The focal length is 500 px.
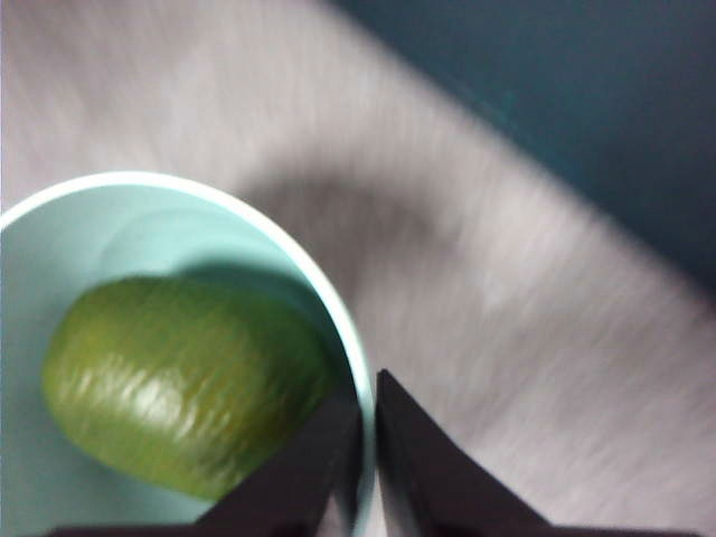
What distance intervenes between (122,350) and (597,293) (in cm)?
13.5

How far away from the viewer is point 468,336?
0.168 m

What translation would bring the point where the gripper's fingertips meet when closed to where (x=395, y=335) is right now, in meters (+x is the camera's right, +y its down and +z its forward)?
(0.009, -0.006, 0.050)

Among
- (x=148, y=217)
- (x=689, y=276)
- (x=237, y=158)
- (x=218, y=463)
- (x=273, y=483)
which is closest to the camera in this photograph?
(x=273, y=483)

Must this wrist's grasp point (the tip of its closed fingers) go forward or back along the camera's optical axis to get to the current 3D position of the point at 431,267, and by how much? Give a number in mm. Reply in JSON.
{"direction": "forward", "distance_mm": 47}

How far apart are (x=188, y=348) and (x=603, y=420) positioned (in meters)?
0.129

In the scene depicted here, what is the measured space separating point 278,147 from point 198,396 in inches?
4.23

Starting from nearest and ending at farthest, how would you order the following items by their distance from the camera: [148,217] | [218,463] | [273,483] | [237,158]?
[273,483]
[218,463]
[148,217]
[237,158]

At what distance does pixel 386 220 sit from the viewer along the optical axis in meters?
0.174

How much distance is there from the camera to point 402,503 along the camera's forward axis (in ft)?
0.284

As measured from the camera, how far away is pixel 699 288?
0.490 feet

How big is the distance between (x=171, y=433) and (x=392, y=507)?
1.76 inches

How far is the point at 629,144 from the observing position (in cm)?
15.3

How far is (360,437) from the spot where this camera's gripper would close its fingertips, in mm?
21

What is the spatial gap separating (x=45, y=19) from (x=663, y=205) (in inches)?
9.35

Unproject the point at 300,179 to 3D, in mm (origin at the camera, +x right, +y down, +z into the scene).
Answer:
(-24, -31, 180)

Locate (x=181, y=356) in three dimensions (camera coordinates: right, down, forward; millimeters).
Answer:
(-37, 18, 101)

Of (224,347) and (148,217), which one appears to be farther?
(148,217)

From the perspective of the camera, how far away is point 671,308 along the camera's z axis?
0.509 ft

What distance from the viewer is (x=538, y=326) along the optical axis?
163mm

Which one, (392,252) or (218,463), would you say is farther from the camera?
(392,252)

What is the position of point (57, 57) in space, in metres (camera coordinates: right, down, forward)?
(-0.123, -0.083, 0.201)

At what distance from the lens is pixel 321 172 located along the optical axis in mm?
178

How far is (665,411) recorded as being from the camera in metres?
0.156

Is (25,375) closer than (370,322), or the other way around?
(25,375)

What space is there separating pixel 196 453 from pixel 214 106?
132mm

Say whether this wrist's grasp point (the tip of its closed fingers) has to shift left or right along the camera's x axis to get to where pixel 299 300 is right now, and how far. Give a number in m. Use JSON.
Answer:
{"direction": "left", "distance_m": 0.019}
